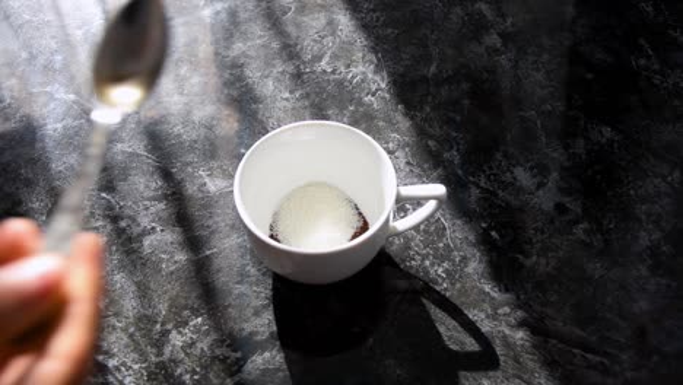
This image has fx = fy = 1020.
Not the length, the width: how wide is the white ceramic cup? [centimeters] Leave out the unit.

8.6

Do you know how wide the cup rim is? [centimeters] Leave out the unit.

8.2

